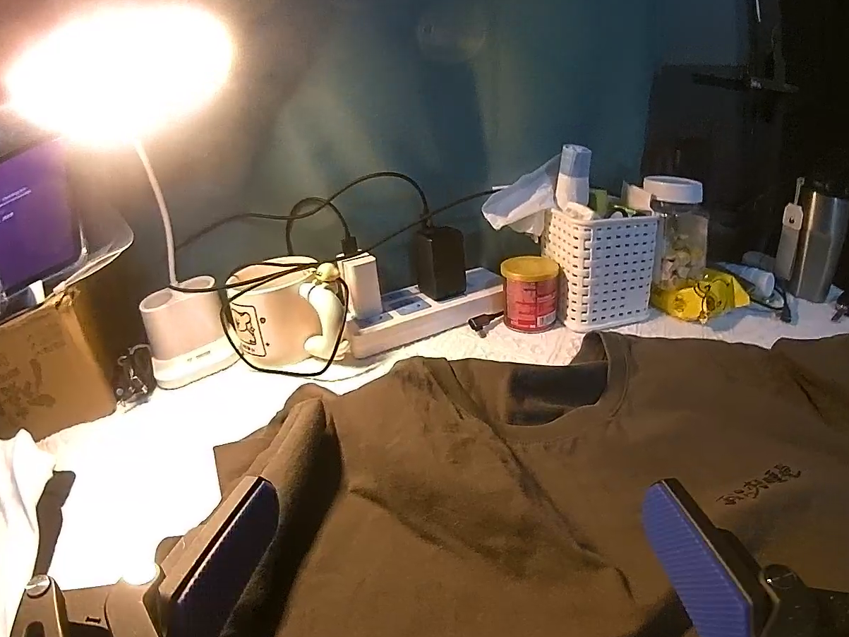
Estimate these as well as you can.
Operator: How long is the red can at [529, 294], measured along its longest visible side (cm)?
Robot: 7.7 cm
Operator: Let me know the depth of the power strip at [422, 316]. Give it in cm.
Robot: 41.5 cm
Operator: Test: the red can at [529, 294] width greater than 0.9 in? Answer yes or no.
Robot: yes
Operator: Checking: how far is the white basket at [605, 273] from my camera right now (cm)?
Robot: 38.8 cm
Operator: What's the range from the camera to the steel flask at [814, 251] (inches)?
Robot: 16.1 in
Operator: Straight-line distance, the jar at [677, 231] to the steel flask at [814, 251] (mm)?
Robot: 236 mm
